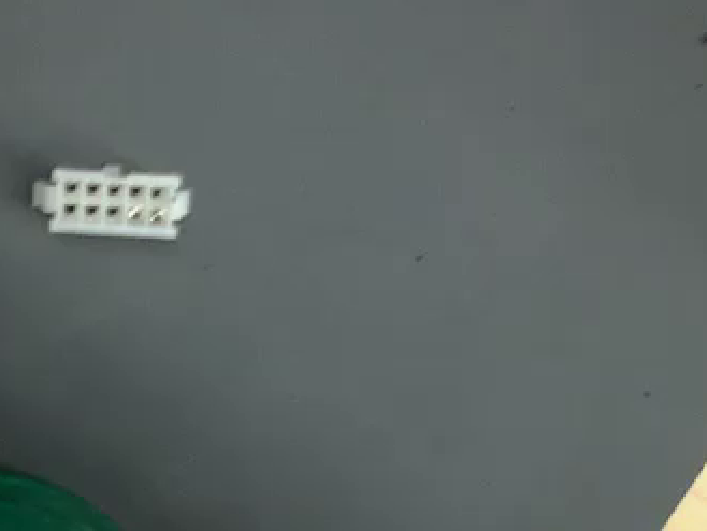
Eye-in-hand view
The actual length of the white terminal is close to 3.1 cm.
The breadth of the white terminal is about 1.3 cm.
